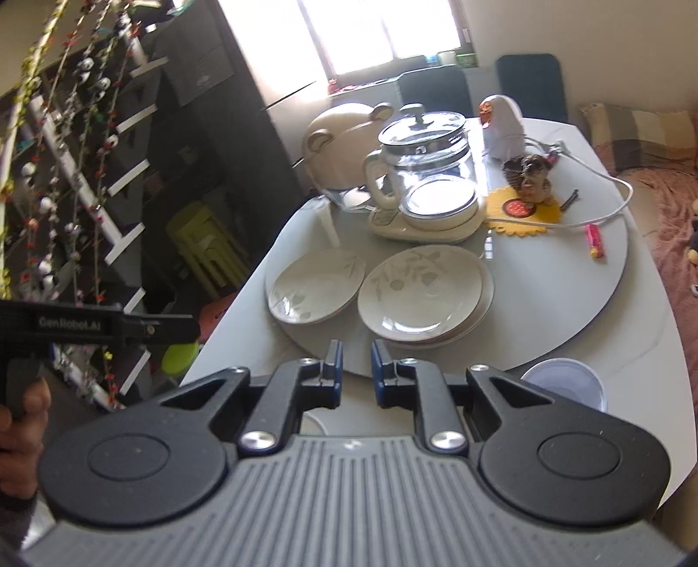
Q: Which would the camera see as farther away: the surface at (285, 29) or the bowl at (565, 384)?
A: The surface at (285, 29).
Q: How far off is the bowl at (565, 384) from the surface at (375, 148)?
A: Around 56.7 cm.
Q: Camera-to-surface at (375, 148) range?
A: Around 65.5 cm.
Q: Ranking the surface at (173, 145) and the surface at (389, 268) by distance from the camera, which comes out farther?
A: The surface at (173, 145).
